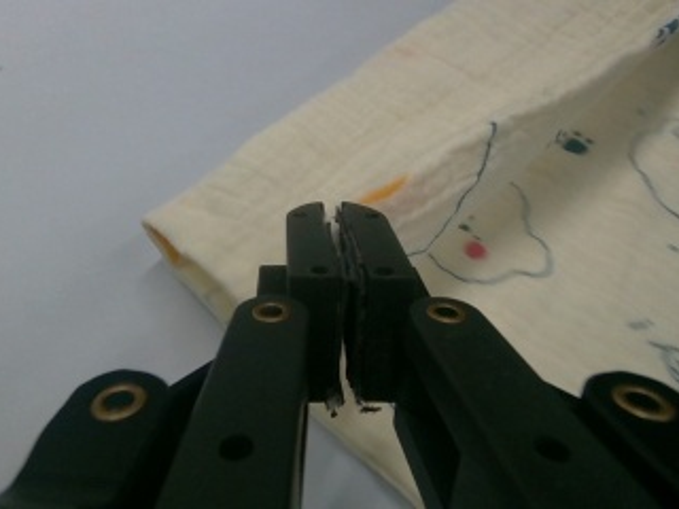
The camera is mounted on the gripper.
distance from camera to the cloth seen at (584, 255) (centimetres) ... 18.2
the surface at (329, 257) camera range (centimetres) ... 9.1
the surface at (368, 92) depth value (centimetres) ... 21.8
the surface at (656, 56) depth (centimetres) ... 25.8
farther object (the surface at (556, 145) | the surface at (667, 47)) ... surface at (667, 47)
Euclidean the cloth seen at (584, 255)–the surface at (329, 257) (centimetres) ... 13.2
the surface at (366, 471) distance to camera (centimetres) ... 13.2
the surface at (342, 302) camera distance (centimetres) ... 8.9
